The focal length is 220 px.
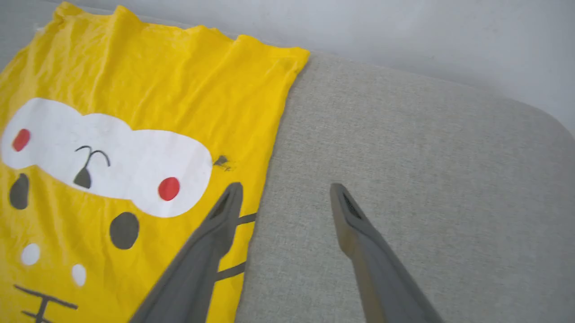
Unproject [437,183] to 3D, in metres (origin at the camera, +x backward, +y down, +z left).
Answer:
(-0.214, 0.023, -0.149)

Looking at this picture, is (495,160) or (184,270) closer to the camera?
(184,270)

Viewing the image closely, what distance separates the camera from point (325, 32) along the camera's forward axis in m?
0.36

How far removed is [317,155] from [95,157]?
0.22m

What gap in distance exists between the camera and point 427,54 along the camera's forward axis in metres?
0.35

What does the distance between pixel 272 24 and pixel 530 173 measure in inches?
16.00

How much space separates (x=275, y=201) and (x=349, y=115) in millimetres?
123

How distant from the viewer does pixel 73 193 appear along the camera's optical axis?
20.3 centimetres

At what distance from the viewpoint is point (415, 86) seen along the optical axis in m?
0.26

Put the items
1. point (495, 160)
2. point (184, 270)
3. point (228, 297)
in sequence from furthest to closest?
1. point (495, 160)
2. point (228, 297)
3. point (184, 270)

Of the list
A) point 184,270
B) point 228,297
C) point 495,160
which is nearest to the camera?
point 184,270

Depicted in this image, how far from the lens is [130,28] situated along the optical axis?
264 mm

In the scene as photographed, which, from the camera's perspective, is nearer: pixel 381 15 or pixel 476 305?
pixel 476 305

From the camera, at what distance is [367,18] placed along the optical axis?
0.32 meters

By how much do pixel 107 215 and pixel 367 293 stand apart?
0.23 m

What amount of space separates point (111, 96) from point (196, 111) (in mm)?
98

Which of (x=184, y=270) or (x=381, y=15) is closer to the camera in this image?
(x=184, y=270)

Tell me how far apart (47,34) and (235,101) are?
0.893 feet

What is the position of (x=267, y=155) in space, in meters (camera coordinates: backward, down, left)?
(-0.215, -0.005, 0.017)

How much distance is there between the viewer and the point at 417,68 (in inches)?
15.03

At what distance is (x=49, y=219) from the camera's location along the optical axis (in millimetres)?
198

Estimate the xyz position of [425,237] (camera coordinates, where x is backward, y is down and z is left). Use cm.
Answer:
(-19.7, 6.9, -12.7)

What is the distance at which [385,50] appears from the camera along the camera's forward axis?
365 millimetres
